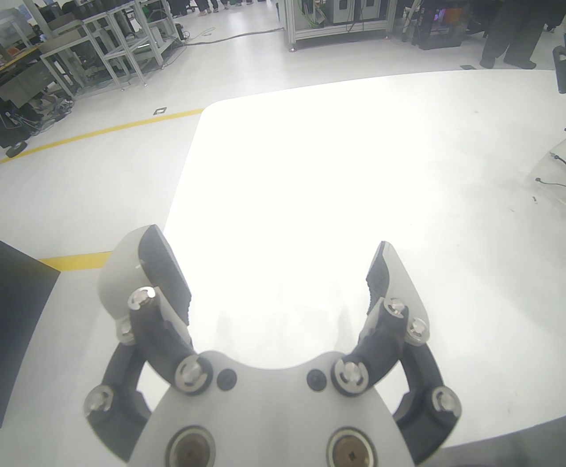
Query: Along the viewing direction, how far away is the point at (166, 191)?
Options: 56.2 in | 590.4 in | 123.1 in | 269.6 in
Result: 56.2 in
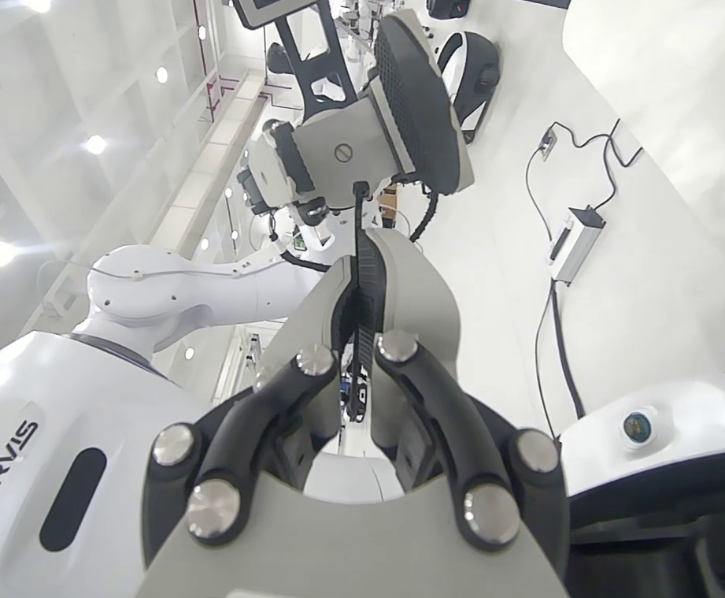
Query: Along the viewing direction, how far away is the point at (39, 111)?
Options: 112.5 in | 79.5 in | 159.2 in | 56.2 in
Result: 112.5 in
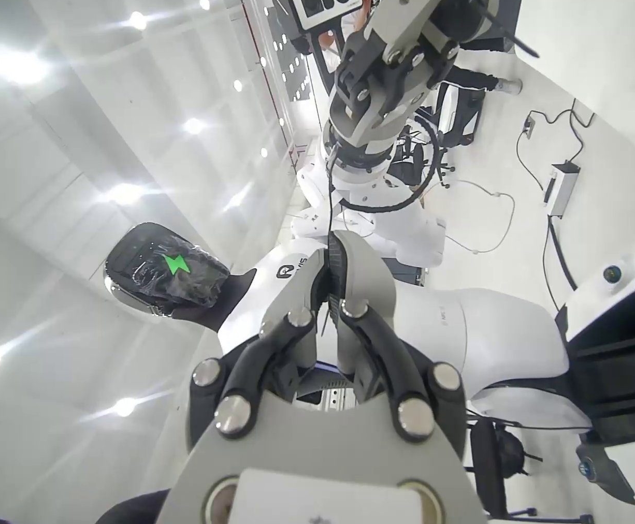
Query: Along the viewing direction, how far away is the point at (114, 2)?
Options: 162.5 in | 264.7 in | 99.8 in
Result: 99.8 in
